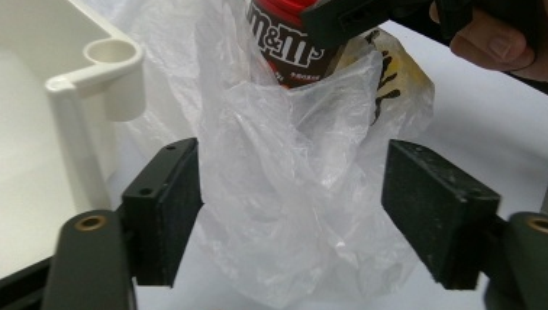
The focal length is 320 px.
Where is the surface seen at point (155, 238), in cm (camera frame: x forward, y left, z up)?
(6.9, 2.6, -1.9)

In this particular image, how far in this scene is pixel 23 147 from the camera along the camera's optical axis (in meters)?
0.164

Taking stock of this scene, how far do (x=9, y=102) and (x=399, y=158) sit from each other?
0.715ft

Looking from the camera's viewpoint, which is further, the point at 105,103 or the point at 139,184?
the point at 105,103

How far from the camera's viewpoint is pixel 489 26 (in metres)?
0.181

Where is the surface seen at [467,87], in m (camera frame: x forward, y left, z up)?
(0.321, -0.193, 0.067)

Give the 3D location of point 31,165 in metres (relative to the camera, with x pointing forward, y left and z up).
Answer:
(0.157, 0.126, -0.006)

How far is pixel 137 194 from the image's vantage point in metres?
0.068

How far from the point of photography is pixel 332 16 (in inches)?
6.27

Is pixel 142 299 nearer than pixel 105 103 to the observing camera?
No

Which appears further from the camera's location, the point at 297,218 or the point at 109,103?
the point at 297,218

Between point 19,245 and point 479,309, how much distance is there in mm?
218

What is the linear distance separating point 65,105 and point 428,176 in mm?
105

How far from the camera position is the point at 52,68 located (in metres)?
0.171

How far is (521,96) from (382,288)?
0.963ft

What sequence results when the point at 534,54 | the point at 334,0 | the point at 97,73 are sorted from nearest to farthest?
the point at 97,73
the point at 334,0
the point at 534,54

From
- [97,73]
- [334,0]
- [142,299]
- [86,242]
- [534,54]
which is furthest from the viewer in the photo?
[534,54]

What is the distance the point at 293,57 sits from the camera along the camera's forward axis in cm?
19.2

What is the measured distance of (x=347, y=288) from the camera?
0.498ft

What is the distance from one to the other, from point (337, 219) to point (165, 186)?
116 millimetres

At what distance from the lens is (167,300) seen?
0.428ft

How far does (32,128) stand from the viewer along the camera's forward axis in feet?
0.569

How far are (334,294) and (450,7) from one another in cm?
14.2
